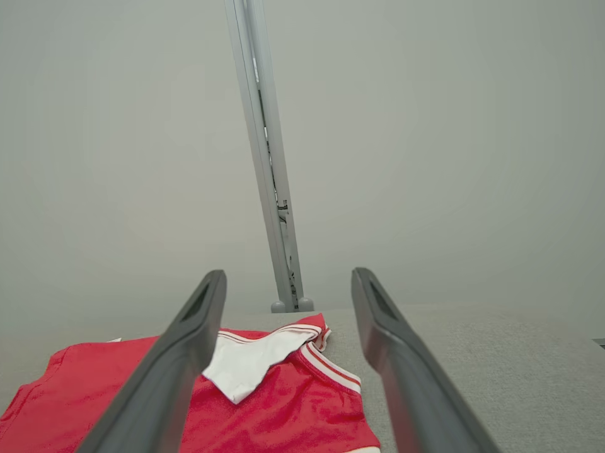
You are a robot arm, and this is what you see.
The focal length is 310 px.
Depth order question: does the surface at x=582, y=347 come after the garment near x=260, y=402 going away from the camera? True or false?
true

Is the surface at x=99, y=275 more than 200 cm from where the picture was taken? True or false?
false

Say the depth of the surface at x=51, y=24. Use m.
0.615 m

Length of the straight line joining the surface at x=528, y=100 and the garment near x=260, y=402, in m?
0.723 m

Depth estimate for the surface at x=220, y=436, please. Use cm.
27.1 cm

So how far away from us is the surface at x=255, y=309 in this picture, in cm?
81.7 cm

